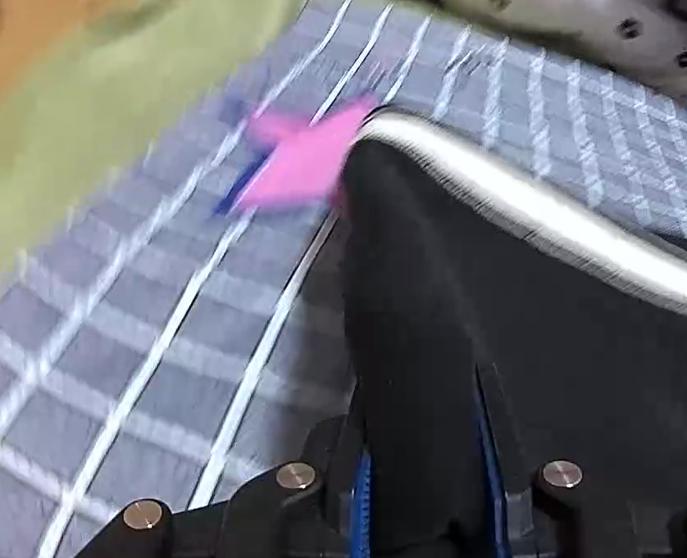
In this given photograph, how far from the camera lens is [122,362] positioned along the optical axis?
196mm

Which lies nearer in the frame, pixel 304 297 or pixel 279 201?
pixel 304 297

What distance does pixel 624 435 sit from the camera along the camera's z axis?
17.7 centimetres

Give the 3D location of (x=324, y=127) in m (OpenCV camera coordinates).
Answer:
(-0.016, -0.107, 0.350)

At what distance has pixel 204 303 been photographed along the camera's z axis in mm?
226

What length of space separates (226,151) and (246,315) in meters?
0.14

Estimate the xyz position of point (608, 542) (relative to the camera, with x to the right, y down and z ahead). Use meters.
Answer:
(0.036, 0.039, 0.058)

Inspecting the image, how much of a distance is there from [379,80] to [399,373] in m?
0.36

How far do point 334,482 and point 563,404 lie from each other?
0.14 meters

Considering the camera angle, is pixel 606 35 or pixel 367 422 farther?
pixel 606 35

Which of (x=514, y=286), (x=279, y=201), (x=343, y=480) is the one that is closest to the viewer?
(x=343, y=480)

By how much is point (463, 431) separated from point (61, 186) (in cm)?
26.6

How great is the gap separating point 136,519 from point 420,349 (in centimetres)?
7.9

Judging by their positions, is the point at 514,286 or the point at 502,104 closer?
the point at 514,286

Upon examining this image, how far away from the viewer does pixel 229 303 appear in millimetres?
230

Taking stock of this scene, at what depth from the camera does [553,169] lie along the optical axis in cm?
35.3

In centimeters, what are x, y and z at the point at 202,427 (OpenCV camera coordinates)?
(-5.5, 5.7, 18.3)

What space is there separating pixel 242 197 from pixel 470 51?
326 mm

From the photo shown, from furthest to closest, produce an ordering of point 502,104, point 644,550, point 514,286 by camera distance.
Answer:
1. point 502,104
2. point 514,286
3. point 644,550

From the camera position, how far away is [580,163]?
366 millimetres

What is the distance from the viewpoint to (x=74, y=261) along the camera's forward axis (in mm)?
224

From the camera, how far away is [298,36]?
1.512ft

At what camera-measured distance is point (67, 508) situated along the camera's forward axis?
0.15m
